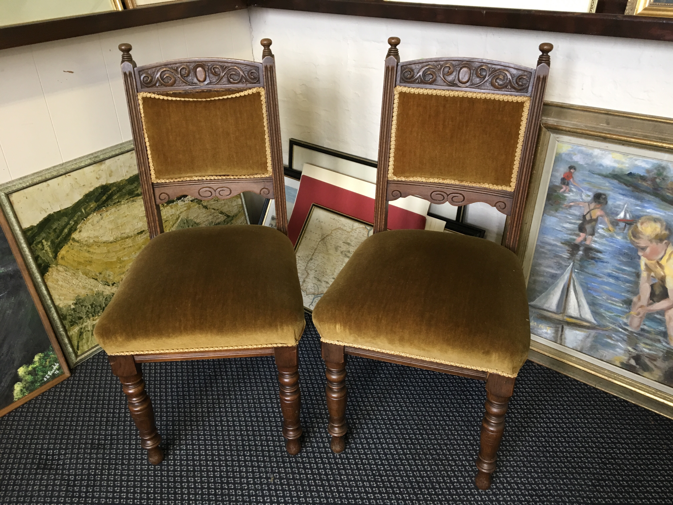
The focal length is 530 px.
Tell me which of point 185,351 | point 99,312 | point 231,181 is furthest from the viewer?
point 99,312

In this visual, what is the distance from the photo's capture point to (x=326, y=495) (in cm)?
156

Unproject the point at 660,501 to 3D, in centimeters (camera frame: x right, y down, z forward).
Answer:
(93, 72, 152)

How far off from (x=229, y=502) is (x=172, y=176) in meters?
1.00

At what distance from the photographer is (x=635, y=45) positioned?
145 cm

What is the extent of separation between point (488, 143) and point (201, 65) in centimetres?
89

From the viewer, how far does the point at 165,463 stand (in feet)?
5.44

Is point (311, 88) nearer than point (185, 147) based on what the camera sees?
No

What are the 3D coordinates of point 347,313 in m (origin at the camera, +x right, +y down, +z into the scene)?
(0.03, 0.16, 1.38)

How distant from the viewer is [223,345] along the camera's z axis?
1400mm

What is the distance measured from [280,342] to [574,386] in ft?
3.80

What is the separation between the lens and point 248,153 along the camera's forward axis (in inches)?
66.8

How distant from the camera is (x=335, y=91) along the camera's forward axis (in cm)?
211

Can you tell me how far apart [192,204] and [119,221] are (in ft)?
1.12

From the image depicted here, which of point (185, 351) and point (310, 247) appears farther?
point (310, 247)

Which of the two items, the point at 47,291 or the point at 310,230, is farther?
the point at 310,230

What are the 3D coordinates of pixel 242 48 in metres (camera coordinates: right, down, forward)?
(-0.40, -0.87, 2.26)

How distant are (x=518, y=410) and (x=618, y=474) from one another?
0.34 metres

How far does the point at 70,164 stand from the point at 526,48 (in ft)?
5.04

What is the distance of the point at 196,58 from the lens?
1619mm

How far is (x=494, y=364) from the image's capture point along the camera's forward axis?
1281mm

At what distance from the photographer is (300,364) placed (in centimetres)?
204

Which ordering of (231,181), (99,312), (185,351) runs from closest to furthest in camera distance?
(185,351) → (231,181) → (99,312)
